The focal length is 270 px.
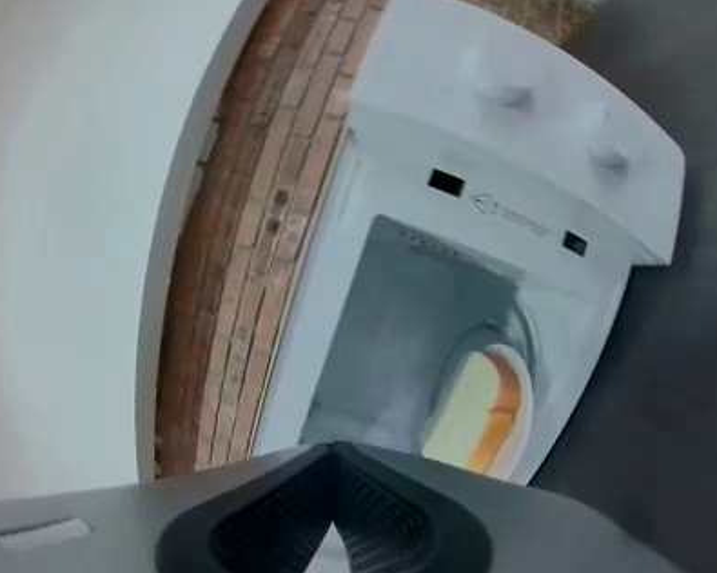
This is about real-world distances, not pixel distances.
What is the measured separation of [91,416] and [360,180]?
1003 millimetres

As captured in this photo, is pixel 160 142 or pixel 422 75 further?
pixel 160 142

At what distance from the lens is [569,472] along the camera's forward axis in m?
0.171

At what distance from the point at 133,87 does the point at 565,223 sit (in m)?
0.854

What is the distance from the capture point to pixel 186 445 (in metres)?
0.713

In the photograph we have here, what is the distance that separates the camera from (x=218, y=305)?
0.661m

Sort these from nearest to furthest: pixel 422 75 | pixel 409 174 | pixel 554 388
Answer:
pixel 422 75
pixel 409 174
pixel 554 388

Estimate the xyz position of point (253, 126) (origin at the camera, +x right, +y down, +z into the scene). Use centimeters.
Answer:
(-25.4, -40.5, 60.8)

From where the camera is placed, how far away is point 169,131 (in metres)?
0.478

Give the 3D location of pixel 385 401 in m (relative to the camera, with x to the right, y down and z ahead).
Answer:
(0.044, 0.178, 0.401)

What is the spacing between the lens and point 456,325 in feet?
1.205

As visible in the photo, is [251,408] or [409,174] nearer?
[409,174]

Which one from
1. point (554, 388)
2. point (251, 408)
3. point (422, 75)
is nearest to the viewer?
point (422, 75)

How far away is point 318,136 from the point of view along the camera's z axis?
0.611 metres

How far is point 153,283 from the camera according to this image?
0.550 m

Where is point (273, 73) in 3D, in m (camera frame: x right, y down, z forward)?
(-0.206, -0.549, 0.590)

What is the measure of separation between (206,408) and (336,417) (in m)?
0.528

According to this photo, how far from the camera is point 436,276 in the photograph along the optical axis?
0.367 metres

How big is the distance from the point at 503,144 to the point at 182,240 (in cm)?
74.3

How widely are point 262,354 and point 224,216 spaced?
0.369 meters

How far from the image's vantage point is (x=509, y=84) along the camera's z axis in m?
0.112

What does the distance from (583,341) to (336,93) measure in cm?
69.5

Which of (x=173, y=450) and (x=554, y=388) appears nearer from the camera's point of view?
(x=554, y=388)
